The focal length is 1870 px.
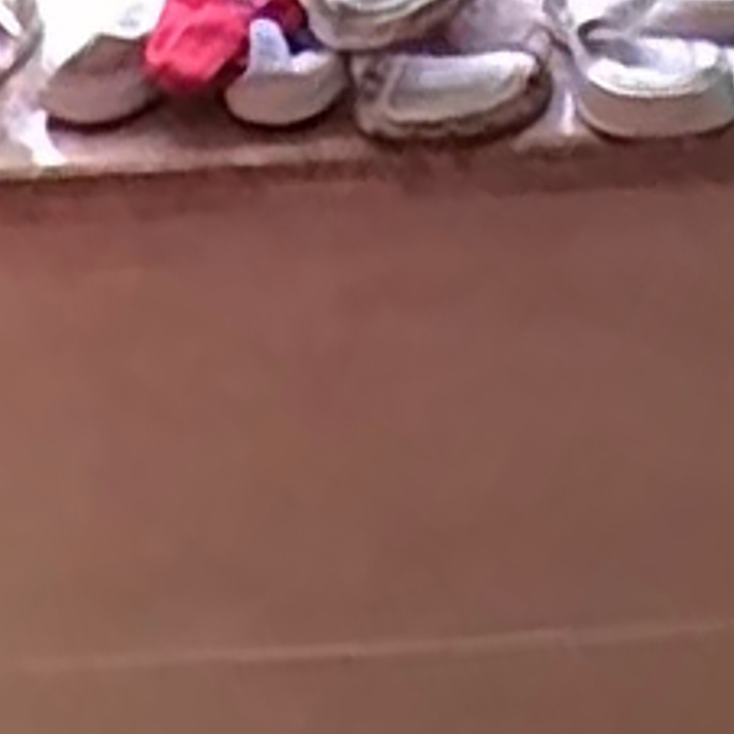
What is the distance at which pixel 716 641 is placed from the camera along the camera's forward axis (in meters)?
0.990

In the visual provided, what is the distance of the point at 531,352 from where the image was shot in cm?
85.9

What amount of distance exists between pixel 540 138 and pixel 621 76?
0.144 ft

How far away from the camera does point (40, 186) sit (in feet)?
2.497

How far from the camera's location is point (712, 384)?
2.927 feet

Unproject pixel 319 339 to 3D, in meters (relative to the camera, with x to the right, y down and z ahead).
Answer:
(-0.021, -0.012, 0.829)

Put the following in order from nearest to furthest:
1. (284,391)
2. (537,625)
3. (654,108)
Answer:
1. (654,108)
2. (284,391)
3. (537,625)

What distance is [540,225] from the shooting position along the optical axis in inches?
31.32

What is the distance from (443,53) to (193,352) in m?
0.178

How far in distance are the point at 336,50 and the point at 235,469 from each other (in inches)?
8.60

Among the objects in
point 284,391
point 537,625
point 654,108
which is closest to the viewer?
point 654,108

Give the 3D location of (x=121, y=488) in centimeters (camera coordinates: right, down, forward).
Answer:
(-11.5, 5.7, 89.2)

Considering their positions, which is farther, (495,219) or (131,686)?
(131,686)

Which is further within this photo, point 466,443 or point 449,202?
point 466,443

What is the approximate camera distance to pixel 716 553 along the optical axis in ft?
3.136

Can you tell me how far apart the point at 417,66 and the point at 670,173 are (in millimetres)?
116

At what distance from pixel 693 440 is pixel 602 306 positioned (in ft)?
0.367

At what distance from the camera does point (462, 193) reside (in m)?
0.773

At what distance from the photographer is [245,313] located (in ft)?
2.660

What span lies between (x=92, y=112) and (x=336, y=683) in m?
0.372

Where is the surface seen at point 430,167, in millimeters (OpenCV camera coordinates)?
(25, -79, 733)

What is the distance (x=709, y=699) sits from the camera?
1025 millimetres

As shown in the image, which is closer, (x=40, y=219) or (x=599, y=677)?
(x=40, y=219)
